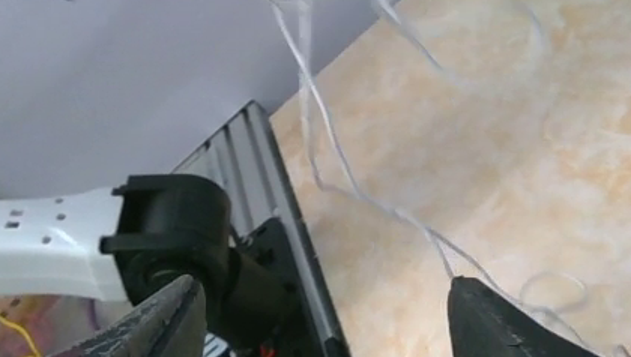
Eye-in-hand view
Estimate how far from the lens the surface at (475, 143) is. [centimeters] 47.6
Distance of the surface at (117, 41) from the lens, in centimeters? 68.2
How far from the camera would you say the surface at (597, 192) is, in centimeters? 38.4
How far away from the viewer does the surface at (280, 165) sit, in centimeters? 64.0
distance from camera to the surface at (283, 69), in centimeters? 73.9
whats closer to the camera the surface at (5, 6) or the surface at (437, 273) surface at (437, 273)
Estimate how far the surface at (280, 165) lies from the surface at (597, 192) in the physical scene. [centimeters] 32.8
